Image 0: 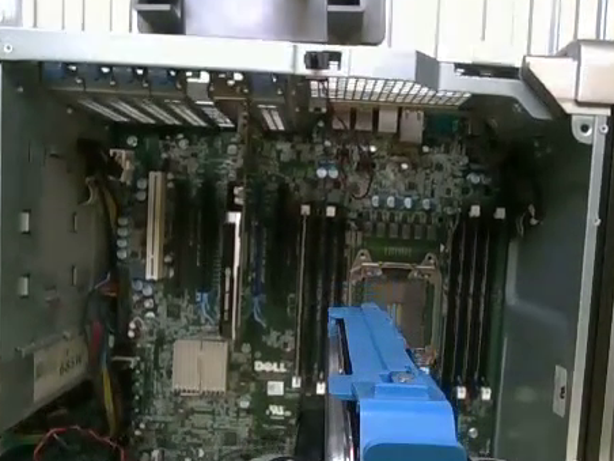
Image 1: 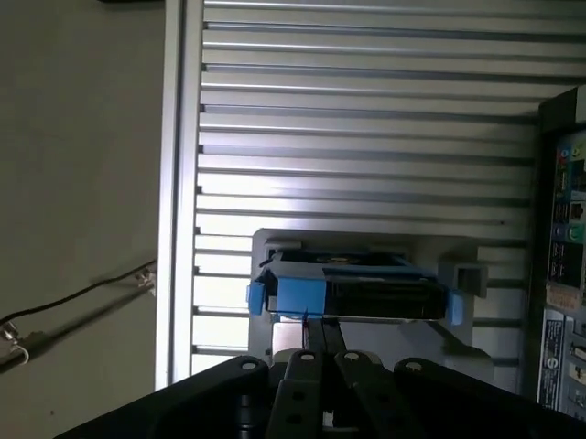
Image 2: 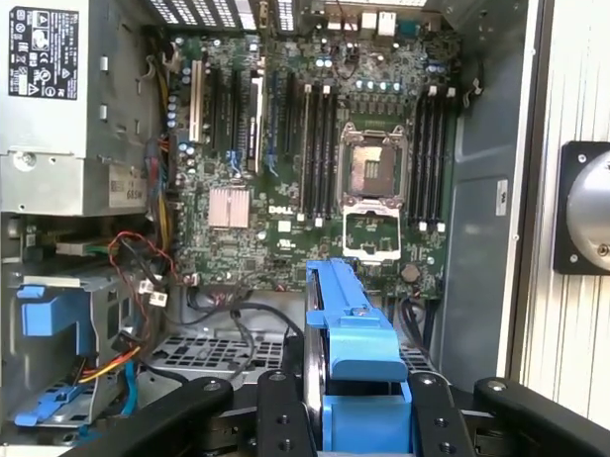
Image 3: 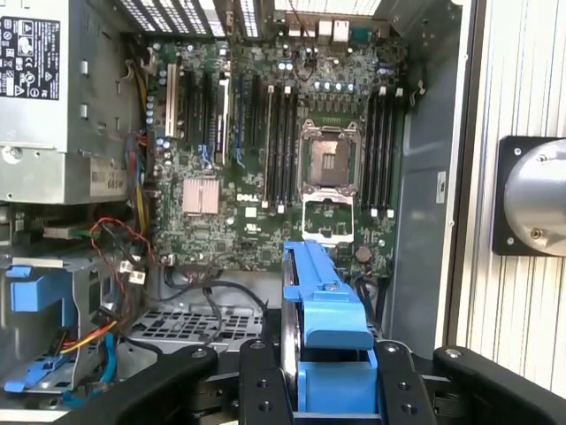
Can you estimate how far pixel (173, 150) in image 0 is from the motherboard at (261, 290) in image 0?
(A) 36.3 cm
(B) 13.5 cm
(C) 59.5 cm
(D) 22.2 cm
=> B
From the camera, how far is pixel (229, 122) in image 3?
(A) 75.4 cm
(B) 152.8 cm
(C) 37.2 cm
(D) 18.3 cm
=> C
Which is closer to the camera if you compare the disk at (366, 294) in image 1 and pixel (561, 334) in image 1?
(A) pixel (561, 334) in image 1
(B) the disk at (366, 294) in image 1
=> B
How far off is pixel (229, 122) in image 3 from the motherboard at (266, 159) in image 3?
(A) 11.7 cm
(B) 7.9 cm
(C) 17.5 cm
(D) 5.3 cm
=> B
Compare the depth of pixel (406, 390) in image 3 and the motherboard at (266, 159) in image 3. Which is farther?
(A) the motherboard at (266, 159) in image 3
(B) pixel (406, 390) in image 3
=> A
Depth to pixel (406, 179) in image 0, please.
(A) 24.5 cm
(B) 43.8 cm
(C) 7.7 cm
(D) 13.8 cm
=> B
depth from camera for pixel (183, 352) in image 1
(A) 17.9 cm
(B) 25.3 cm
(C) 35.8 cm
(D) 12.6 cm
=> C
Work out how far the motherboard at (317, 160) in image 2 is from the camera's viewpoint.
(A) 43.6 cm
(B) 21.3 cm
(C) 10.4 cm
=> A
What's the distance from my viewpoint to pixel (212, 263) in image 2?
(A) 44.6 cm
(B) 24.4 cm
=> A
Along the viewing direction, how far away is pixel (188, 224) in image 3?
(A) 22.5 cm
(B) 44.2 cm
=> B
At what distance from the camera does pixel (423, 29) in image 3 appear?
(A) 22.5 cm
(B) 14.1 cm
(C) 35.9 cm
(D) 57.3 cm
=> C
